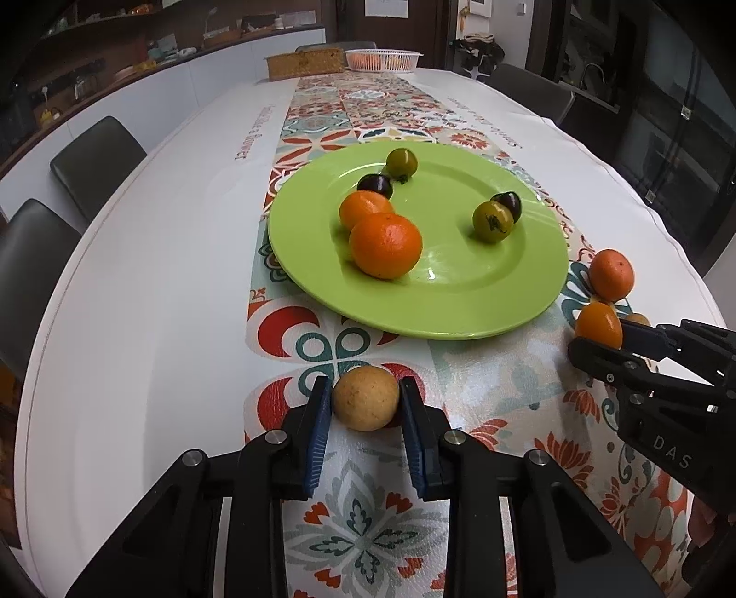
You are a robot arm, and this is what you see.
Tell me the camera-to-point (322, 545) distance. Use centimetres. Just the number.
9.3
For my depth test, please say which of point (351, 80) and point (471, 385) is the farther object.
point (351, 80)
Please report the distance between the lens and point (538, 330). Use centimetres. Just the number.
15.2
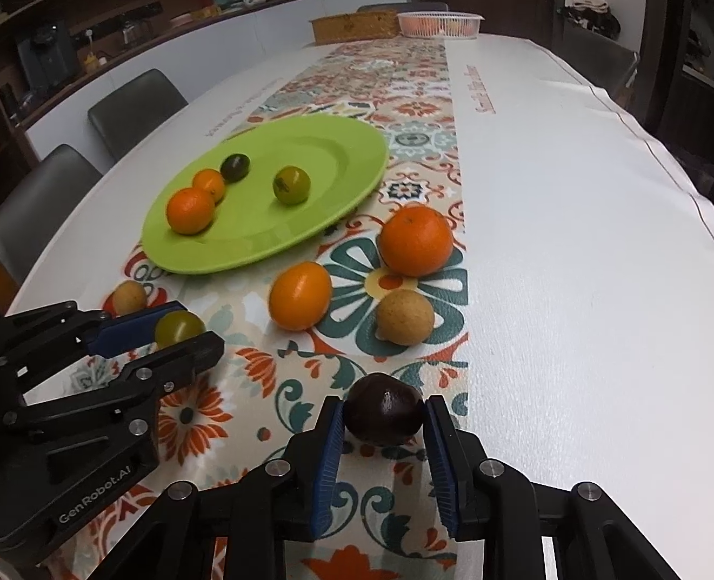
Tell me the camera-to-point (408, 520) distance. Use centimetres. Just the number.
10.9
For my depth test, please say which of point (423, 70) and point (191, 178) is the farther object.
point (423, 70)
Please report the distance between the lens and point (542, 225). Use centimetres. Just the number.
20.1
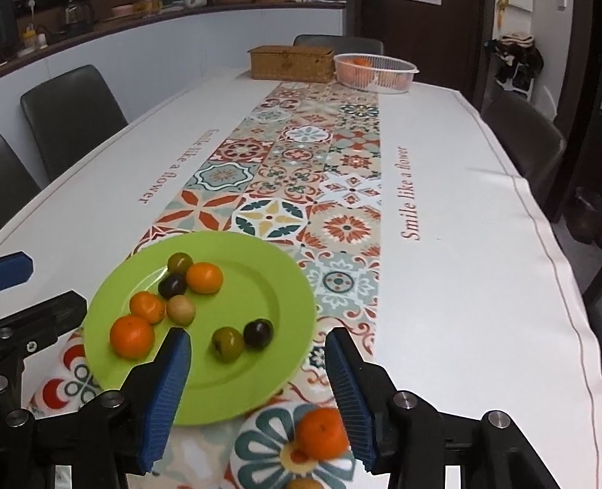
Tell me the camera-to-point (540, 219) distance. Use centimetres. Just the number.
44.9
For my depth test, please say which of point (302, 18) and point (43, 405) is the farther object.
point (302, 18)
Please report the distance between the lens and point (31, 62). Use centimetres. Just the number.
72.9
